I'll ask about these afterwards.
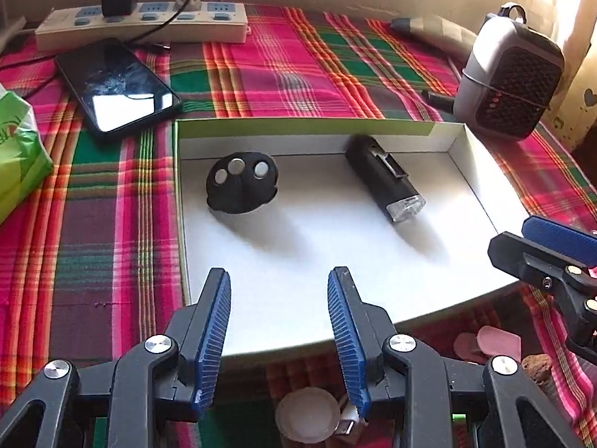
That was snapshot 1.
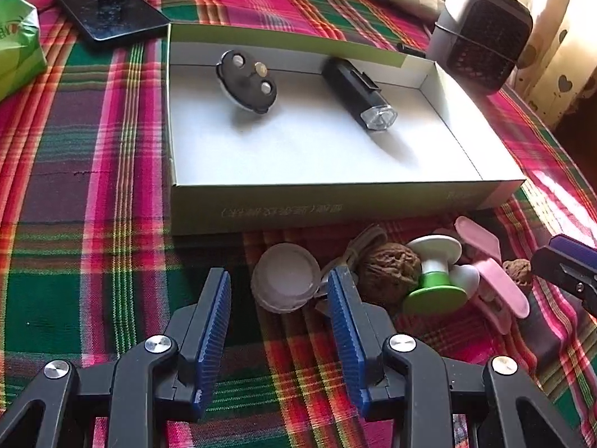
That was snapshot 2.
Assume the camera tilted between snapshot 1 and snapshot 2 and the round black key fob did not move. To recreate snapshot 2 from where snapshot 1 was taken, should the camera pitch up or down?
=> Down
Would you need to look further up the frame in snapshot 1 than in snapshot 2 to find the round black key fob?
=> No
